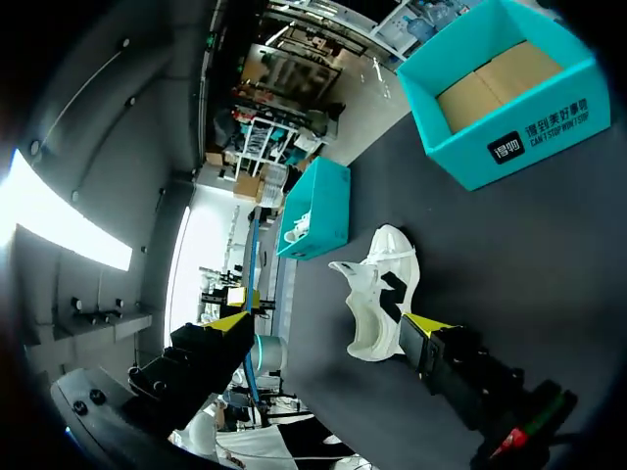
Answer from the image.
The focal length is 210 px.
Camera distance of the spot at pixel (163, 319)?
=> Around 341.3 cm
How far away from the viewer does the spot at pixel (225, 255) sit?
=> Around 387.2 cm
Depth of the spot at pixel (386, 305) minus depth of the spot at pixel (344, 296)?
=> Around -25.7 cm
